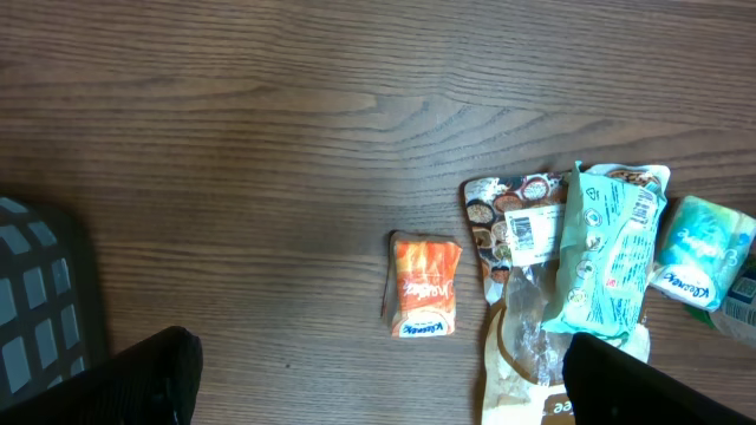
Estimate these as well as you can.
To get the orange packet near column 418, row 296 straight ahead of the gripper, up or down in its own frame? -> down
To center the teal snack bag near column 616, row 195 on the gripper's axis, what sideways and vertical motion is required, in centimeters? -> right by 16.4 and down by 3.2
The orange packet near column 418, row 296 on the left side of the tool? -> No
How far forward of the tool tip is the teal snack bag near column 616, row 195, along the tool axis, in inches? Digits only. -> 6.8
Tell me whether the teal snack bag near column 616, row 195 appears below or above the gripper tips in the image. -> Above
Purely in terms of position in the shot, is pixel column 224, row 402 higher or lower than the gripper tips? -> Lower
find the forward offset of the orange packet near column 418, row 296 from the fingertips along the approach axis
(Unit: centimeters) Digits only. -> 15.0
